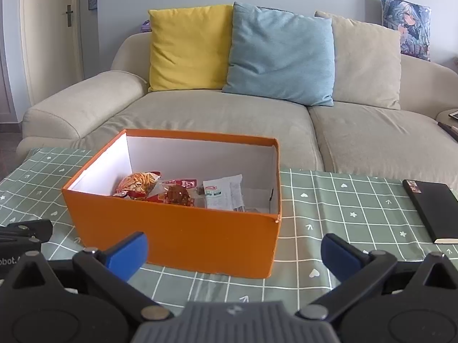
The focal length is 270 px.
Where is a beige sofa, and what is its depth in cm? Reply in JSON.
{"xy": [239, 122], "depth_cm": 80.7}
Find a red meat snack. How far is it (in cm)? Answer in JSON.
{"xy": [176, 194], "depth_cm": 44.5}
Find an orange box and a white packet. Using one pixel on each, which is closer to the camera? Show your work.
Orange box: at (181, 234), depth ≈ 32.0 cm
White packet: at (223, 196), depth ≈ 39.9 cm
Compare the depths: 32.0 < 39.9
Closer: orange box
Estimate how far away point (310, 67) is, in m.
0.979
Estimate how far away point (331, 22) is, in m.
1.012
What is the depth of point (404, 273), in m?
0.073
